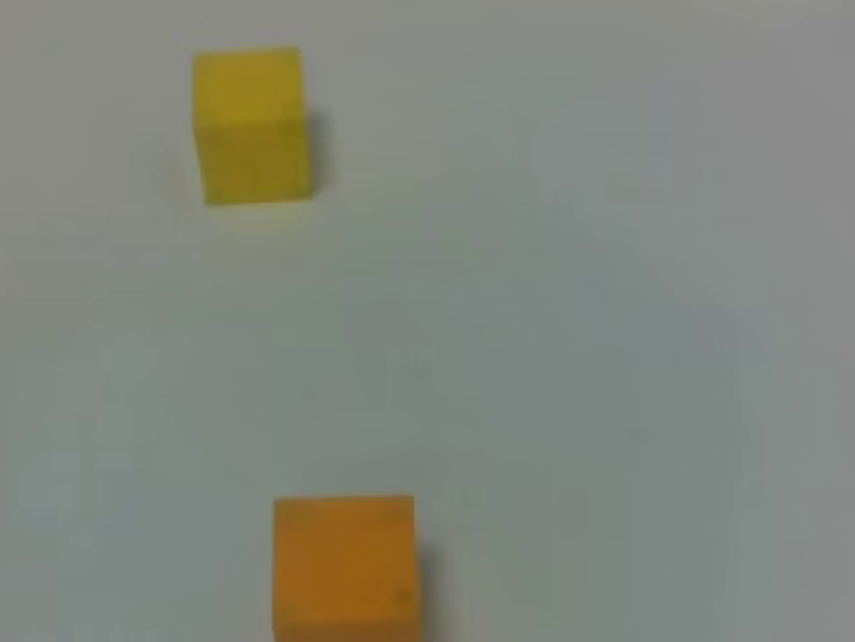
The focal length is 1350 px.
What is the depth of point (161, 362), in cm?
47.1
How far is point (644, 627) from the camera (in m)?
0.406
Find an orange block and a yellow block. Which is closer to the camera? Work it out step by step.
Orange block: at (348, 585), depth ~ 36.9 cm
Yellow block: at (248, 121), depth ~ 48.8 cm
Depths: 36.9 < 48.8
Answer: orange block
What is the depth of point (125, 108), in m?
0.555
